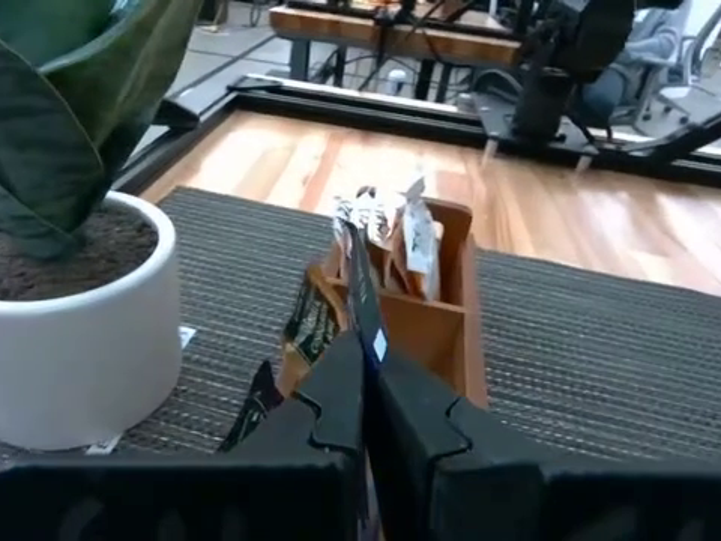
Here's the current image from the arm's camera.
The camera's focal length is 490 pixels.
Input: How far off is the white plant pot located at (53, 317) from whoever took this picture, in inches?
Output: Estimated at 6.1 in.
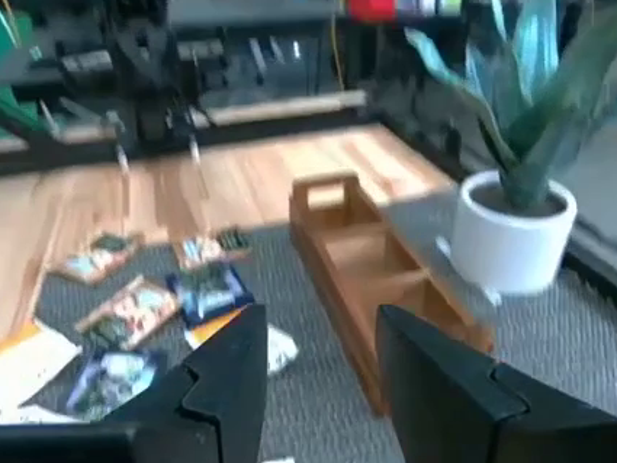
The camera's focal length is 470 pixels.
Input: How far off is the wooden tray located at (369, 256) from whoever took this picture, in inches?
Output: Estimated at 17.6 in.
